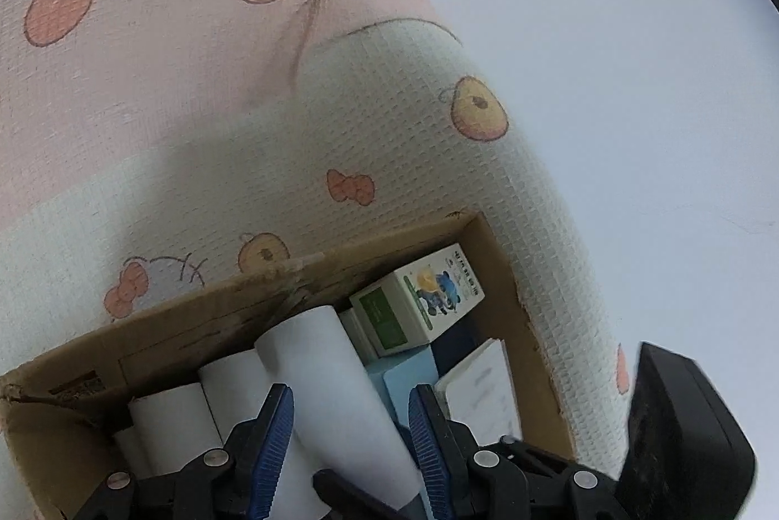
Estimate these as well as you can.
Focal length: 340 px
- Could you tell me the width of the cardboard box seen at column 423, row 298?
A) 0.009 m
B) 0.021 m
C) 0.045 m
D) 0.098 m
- C
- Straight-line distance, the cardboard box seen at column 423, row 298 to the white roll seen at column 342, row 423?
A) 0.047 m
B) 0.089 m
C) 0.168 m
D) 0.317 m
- B
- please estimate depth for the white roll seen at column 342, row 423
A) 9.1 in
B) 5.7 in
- B
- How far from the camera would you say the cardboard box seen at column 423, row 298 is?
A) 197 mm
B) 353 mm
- A
